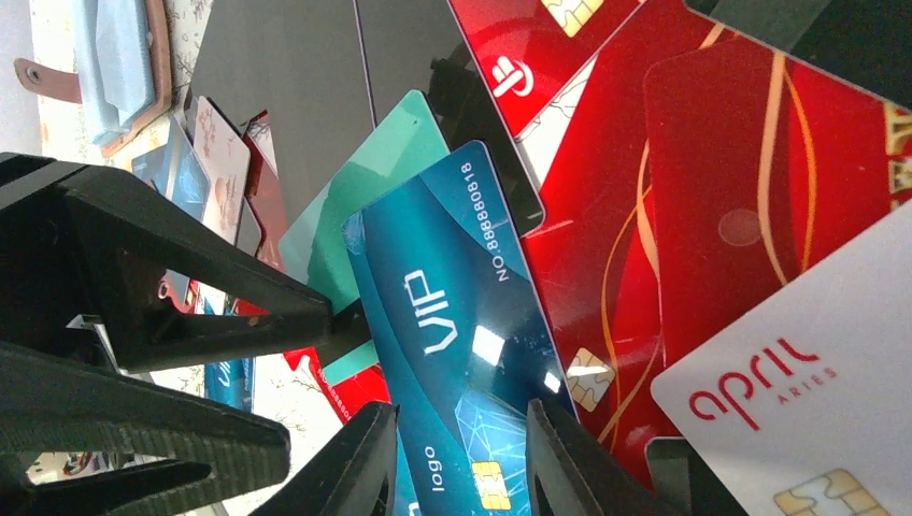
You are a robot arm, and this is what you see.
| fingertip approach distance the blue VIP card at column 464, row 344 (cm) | 1.9 |
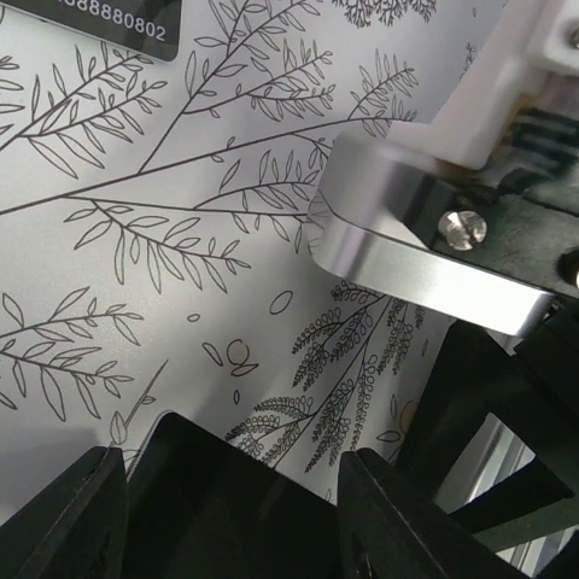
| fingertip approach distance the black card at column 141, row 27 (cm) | 3.9 |
